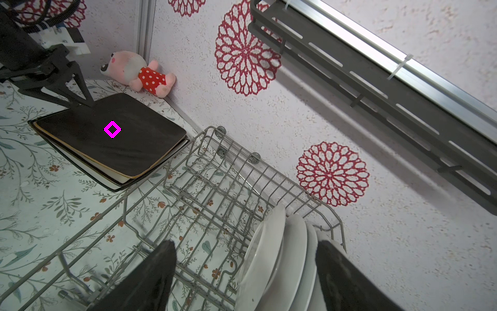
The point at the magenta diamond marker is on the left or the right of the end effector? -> Left
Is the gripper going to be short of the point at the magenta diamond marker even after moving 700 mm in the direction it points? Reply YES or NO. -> NO
